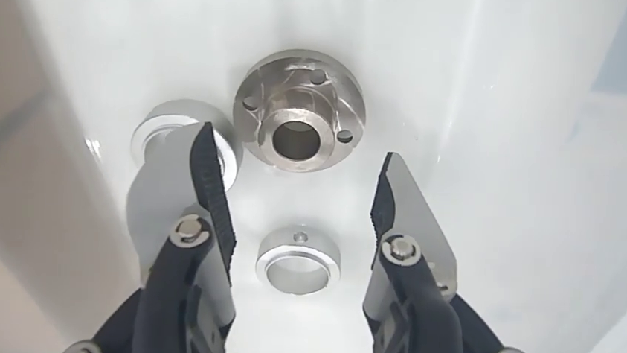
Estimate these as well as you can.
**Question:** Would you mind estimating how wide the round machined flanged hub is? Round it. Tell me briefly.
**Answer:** 2 inches or so.

